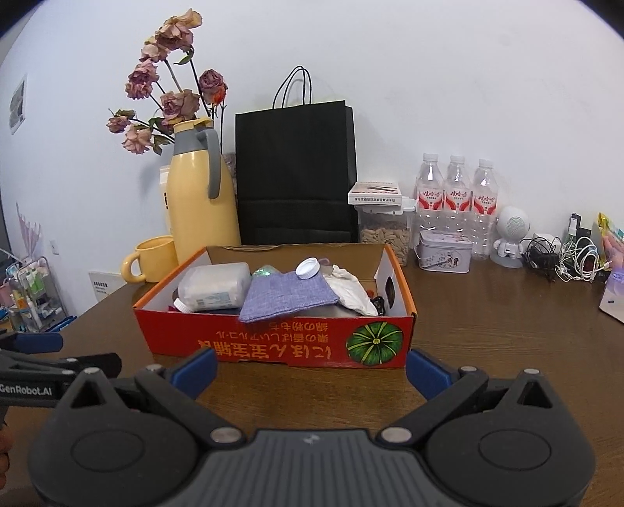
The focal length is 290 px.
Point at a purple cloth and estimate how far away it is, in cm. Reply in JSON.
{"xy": [287, 296], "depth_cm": 29.5}
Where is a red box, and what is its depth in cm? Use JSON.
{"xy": [273, 346], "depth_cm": 30.5}
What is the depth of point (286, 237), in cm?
62.2
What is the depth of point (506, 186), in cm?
53.9
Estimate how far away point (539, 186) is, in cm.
50.7
